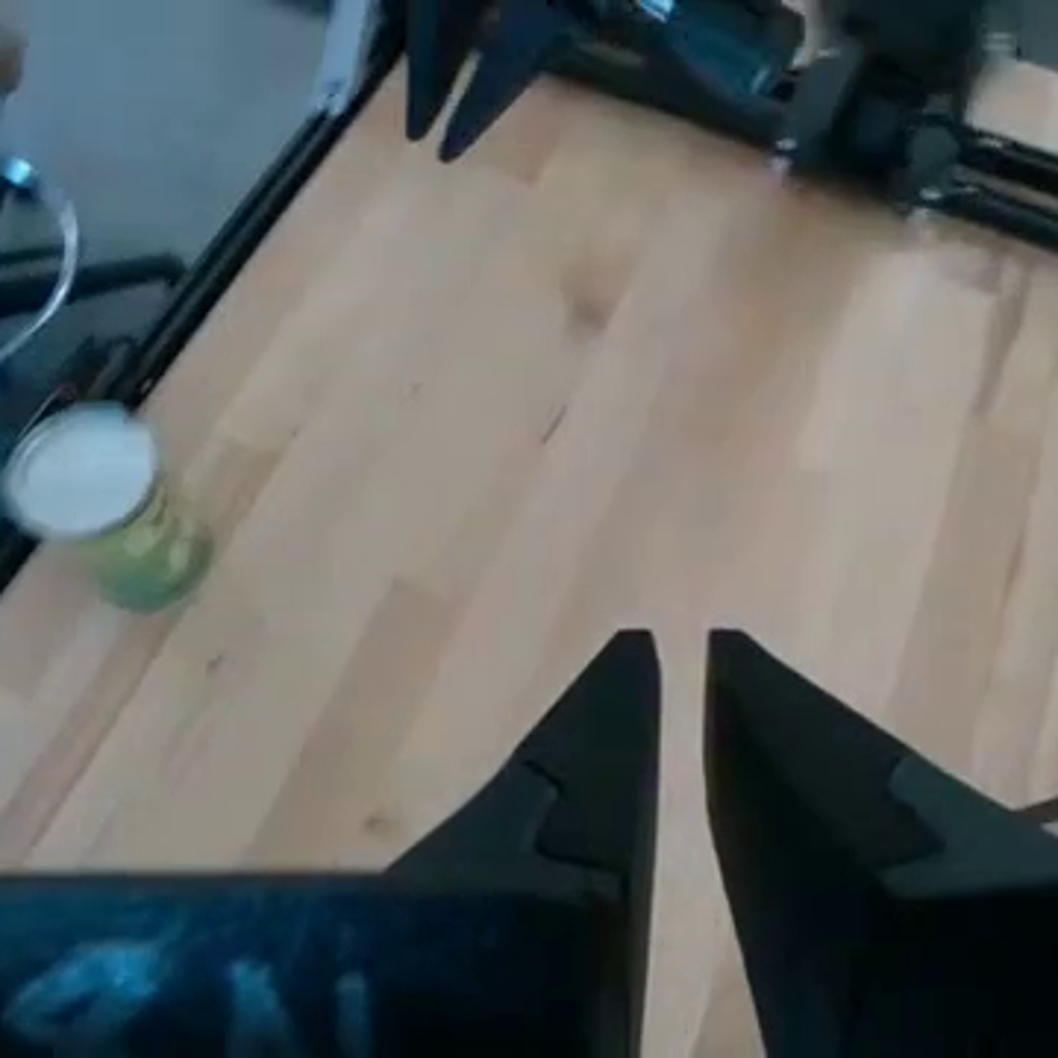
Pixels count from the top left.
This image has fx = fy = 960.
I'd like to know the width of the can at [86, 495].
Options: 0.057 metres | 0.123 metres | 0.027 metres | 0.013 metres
0.057 metres
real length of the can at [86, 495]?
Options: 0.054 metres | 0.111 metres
0.111 metres
